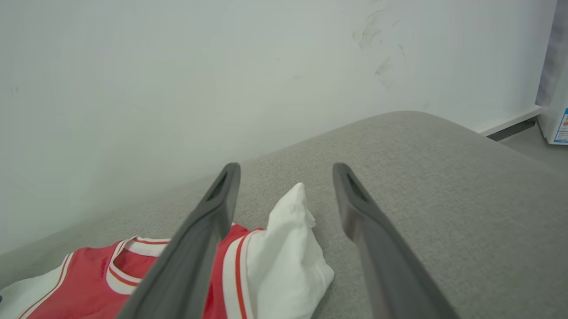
So how much further back is pixel x=490, y=171 than pixel x=298, y=233, then?
(A) 0.014 m
(B) 0.063 m
(C) 0.135 m
(D) 0.030 m
B
So how much further back is pixel x=518, y=122 than pixel x=262, y=94, then?
(A) 0.426 m
(B) 0.196 m
B
So how much further back is pixel x=151, y=170 than pixel x=49, y=282, then?
(A) 0.447 m
(B) 0.281 m
B
Distance of pixel x=434, y=236 from the lens?
(A) 0.201 m
(B) 0.411 m
A
Judging from the image, how far is pixel x=151, y=170 from pixel x=262, y=94?
(A) 0.706 m
(B) 0.479 m
(C) 1.040 m
(D) 0.325 m
D
